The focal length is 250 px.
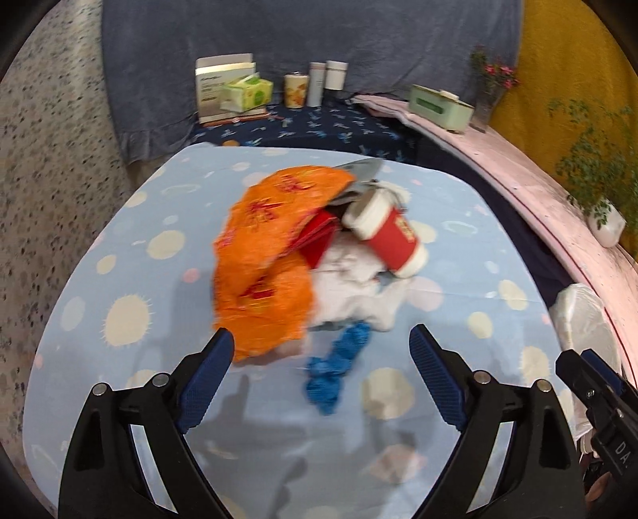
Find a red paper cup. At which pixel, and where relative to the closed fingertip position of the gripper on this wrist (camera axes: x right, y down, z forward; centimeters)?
(389, 240), offset (6.2, -5.2, 8.3)

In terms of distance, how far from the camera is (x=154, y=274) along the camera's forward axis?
0.225m

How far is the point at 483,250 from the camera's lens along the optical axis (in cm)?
30.5

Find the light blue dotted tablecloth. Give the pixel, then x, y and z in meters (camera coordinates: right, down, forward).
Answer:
(132, 248), at (-0.239, -0.014, 0.246)

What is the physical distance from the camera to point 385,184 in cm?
38.7

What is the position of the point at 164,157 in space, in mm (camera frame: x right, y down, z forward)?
(-574, -375, 719)

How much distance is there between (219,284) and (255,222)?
0.065 meters

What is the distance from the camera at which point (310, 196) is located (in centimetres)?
20.0

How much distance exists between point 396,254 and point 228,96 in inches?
26.76

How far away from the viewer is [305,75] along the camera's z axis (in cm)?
70.5

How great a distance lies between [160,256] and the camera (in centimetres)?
24.1

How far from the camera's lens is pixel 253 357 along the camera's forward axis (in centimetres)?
18.2

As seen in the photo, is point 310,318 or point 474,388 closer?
point 474,388

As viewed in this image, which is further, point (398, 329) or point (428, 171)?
point (428, 171)

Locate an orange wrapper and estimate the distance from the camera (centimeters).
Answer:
[267, 260], 18.6 centimeters

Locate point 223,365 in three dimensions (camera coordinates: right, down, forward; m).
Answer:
(-0.043, 0.047, 0.096)

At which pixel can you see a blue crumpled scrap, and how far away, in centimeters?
[337,361], 17.4 centimeters

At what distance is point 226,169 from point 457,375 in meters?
0.422

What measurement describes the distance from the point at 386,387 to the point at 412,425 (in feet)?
0.134

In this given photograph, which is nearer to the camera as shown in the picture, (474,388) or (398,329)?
(474,388)

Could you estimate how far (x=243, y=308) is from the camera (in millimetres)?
200
